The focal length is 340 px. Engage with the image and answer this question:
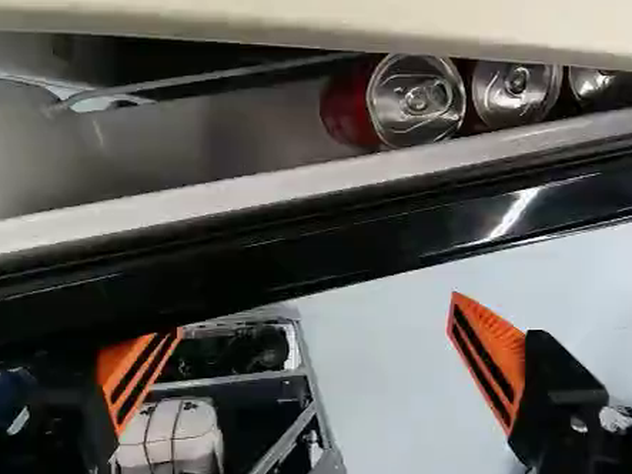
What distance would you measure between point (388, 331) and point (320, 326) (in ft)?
0.764

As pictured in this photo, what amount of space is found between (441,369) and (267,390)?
753 millimetres

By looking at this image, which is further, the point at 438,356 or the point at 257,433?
the point at 438,356

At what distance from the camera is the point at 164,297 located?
0.120 meters

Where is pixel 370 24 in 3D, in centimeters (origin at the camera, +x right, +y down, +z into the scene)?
(1.5, -5.7, 9.1)

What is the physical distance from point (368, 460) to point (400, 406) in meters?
0.256

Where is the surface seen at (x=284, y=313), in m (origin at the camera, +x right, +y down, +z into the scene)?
(-0.092, 0.223, 1.006)

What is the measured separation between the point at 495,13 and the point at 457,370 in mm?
1342

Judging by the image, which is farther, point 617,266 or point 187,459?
point 617,266

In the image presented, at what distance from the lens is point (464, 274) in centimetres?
111.0

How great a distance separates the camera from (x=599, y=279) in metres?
1.233

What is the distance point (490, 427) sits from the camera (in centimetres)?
137.5

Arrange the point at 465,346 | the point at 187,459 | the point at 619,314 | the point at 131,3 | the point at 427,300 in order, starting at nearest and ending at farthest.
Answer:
1. the point at 131,3
2. the point at 465,346
3. the point at 187,459
4. the point at 427,300
5. the point at 619,314

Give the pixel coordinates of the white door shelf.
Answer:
(197, 143)

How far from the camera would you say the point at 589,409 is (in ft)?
0.377

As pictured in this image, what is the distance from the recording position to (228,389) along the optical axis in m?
0.703

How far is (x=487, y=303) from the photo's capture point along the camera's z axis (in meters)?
1.165

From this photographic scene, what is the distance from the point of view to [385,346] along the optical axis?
3.734 feet
